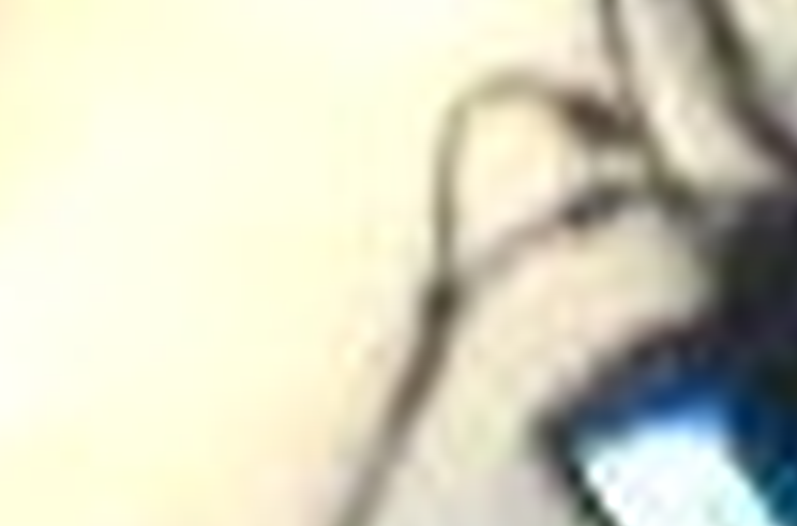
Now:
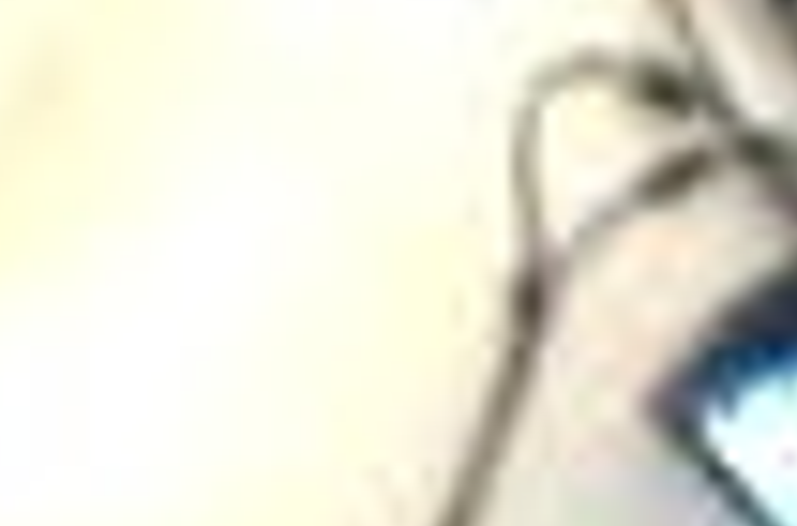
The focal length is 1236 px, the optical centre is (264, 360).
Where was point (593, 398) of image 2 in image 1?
[486, 416]
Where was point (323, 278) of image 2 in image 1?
[231, 253]
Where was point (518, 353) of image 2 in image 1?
[420, 361]
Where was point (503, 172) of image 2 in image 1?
[426, 177]
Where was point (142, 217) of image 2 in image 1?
[57, 165]
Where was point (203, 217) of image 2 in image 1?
[118, 174]
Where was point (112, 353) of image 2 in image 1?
[8, 300]
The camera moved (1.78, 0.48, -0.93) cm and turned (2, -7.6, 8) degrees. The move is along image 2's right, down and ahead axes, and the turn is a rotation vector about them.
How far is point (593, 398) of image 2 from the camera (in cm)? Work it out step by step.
Match in image 1: (486, 416)
Lens distortion: too large to triangulate
Depth ≈ 39.2 cm
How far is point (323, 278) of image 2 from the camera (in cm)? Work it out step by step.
Match in image 1: (231, 253)
Lens distortion: small
With the camera's turn undone = (231, 253) rotated by (-2, 7.6, -8) degrees = (383, 290)
Shift in x = 383 - 323 = 60 px
Pixels from centre = 383 - 264 = 119 px
Depth = (focal length * move right - pixels from centre * move ahead) / shift = (1236 * 1.78 - 119 * (-0.93)) / 60 = (2200.08 - (-110.67)) / 60 = 2310.75 / 60 = 38.5 cm
